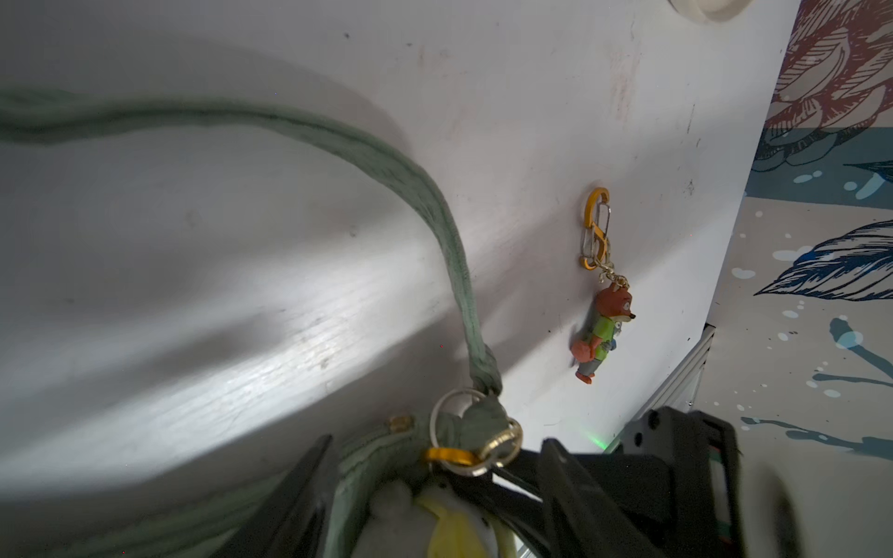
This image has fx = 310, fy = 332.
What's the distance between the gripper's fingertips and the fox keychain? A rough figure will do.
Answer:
approx. 18 centimetres
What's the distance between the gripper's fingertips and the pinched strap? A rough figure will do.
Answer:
approx. 12 centimetres
